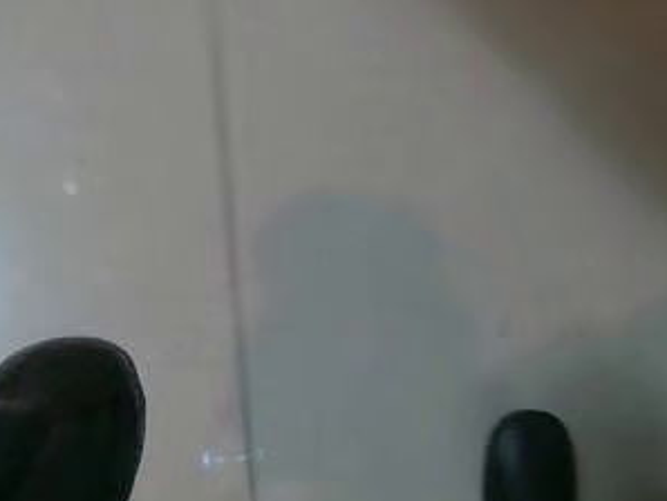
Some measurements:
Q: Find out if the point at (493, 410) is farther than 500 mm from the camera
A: Yep
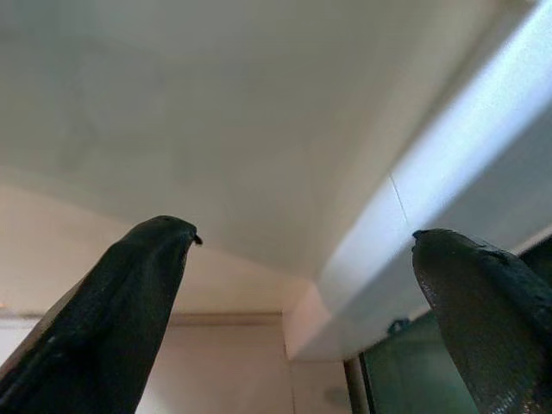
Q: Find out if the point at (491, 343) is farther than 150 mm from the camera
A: Nope
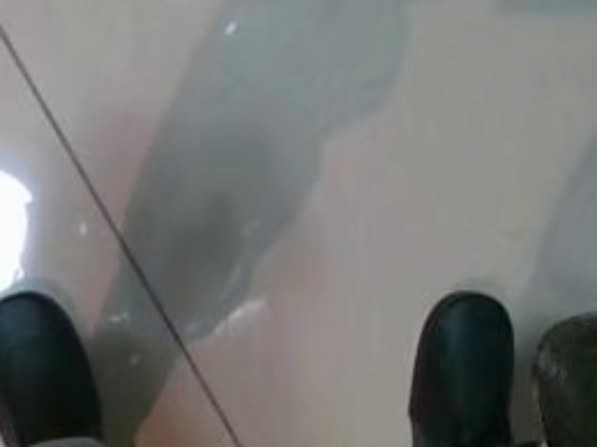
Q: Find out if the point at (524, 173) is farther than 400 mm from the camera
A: Yep
